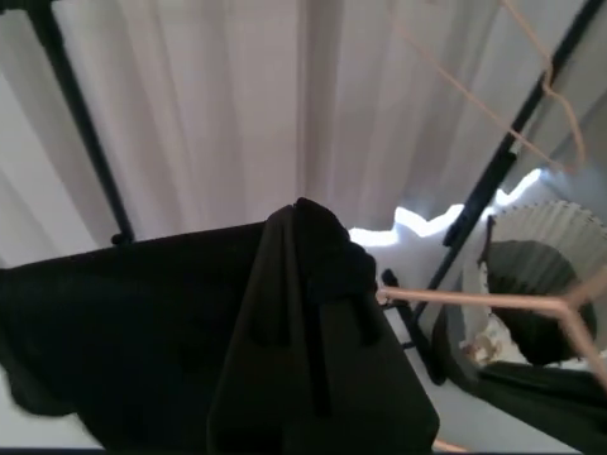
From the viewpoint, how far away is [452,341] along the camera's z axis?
115.5 centimetres

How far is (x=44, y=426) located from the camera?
1090mm

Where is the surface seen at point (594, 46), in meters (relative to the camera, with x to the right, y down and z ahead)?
(0.885, -0.555, 1.345)

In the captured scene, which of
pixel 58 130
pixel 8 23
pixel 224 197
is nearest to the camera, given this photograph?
pixel 8 23

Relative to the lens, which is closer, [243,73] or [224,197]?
[243,73]

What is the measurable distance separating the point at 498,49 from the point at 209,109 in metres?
0.831

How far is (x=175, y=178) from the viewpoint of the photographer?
1166 millimetres

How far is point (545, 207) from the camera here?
1165mm

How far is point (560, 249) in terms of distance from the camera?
48.39 inches

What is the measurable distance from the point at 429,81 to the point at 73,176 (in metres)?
1.016

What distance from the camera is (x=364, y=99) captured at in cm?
116.9

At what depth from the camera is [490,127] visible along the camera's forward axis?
4.730 ft

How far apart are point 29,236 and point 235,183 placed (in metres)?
0.621

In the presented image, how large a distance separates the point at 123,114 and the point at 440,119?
0.950m

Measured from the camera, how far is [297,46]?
98.8 cm

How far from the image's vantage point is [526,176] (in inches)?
71.48

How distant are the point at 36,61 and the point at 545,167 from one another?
187.4cm

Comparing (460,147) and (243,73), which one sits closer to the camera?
(243,73)

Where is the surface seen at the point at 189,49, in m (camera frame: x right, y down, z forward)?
(-0.259, -0.402, 0.908)

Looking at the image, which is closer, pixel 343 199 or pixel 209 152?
pixel 209 152

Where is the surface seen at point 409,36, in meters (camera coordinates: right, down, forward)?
(0.264, -0.484, 1.068)

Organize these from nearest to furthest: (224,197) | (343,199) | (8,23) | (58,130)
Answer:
(8,23), (58,130), (224,197), (343,199)

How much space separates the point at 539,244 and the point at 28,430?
1.567m
